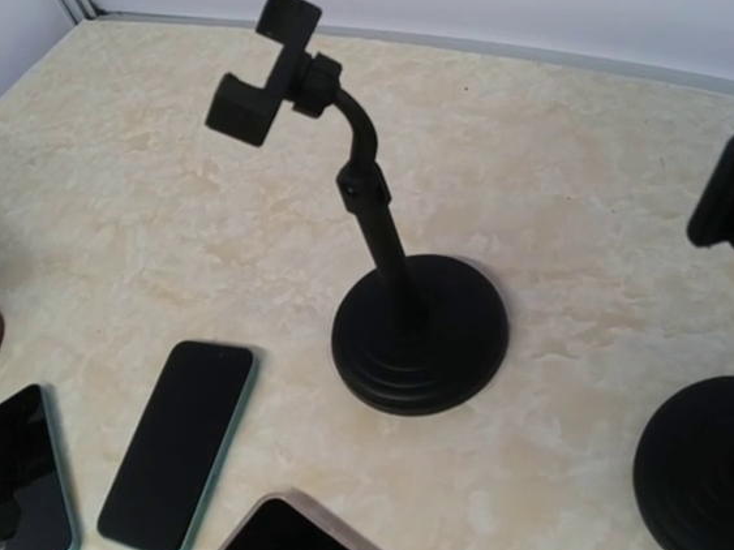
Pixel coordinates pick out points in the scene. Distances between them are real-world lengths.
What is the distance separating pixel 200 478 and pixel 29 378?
0.199 meters

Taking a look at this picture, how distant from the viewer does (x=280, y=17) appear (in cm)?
27.6

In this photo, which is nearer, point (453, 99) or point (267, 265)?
point (267, 265)

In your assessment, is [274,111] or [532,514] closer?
[274,111]

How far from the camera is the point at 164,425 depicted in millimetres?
422

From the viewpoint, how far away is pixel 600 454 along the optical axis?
34.8 centimetres

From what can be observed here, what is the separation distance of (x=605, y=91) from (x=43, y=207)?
0.535 metres

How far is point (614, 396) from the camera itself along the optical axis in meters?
0.365

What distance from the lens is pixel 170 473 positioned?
15.69 inches

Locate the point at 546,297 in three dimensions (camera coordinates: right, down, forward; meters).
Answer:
(0.114, 0.014, 0.416)

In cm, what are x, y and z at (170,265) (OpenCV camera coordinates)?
(-15.8, -0.8, 52.3)

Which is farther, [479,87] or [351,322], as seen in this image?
[479,87]

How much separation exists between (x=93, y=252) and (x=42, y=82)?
14.84 inches

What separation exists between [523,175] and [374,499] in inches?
10.12

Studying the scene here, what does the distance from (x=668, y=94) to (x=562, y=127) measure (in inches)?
3.61

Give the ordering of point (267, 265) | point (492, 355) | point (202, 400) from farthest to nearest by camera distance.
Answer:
point (267, 265)
point (202, 400)
point (492, 355)

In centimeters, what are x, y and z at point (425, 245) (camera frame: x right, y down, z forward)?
(4.1, -2.1, 46.7)

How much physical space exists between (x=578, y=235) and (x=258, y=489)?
0.264 meters

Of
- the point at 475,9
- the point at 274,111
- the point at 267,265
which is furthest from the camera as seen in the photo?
the point at 475,9

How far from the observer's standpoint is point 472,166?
1.641 ft

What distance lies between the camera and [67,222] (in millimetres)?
596

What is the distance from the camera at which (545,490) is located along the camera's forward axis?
34.4 cm

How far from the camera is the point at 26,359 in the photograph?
503mm
